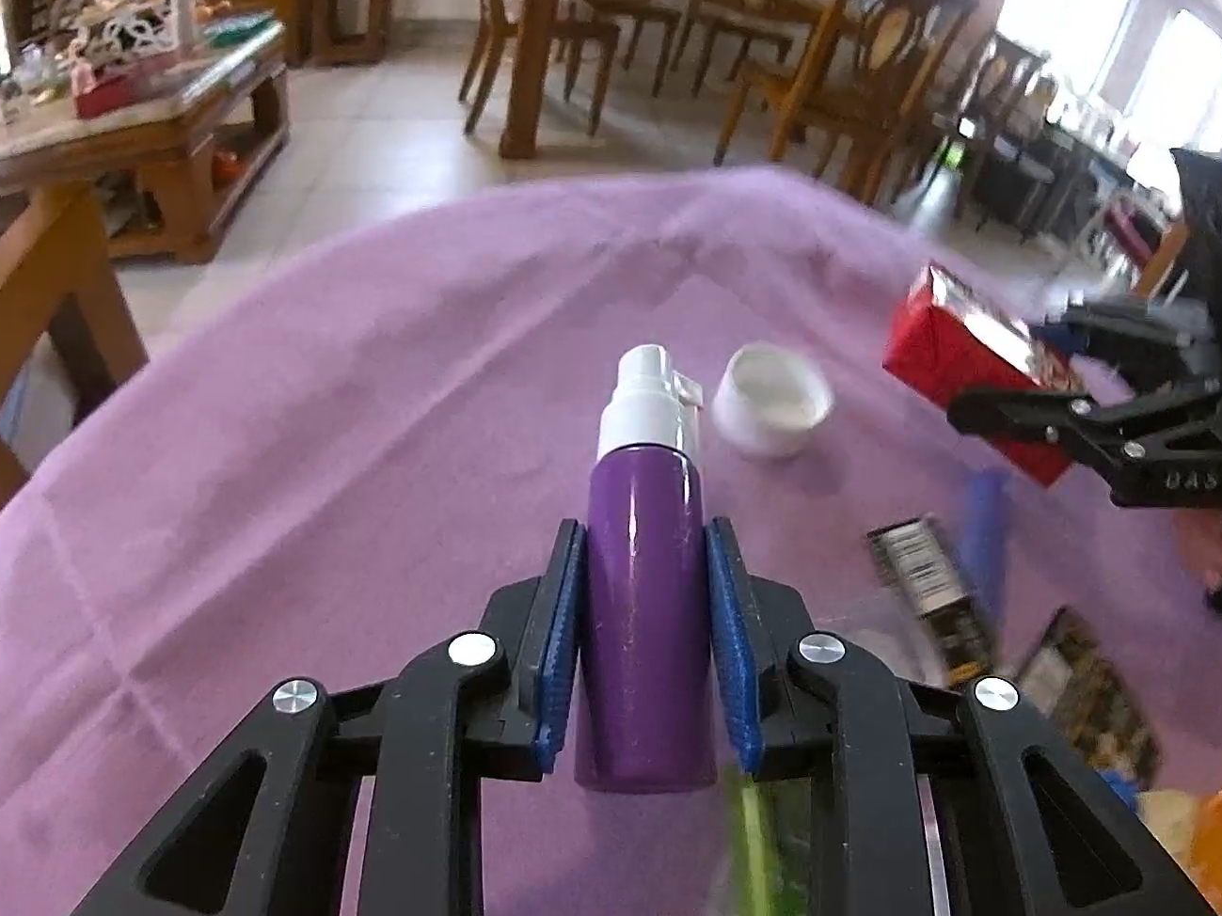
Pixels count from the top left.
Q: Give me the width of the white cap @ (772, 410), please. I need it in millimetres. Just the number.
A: 37
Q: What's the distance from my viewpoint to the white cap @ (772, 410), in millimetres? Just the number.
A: 194
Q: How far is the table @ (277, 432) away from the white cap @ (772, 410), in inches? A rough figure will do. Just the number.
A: 6
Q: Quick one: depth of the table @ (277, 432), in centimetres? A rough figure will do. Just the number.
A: 14
